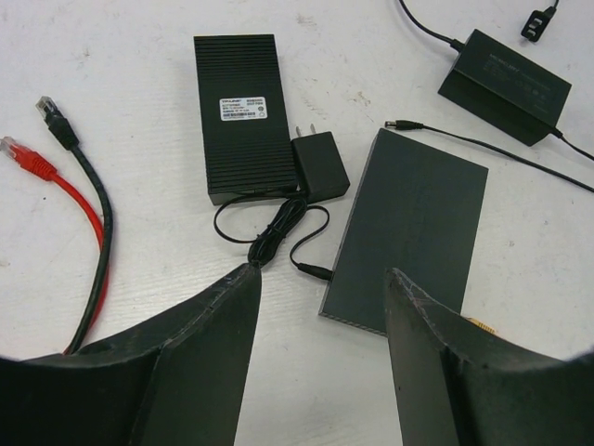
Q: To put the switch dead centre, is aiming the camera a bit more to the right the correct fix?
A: yes
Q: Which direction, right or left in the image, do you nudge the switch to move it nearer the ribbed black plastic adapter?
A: left
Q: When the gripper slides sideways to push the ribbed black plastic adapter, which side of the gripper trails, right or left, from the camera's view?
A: right
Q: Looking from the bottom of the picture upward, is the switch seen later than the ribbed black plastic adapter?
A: no
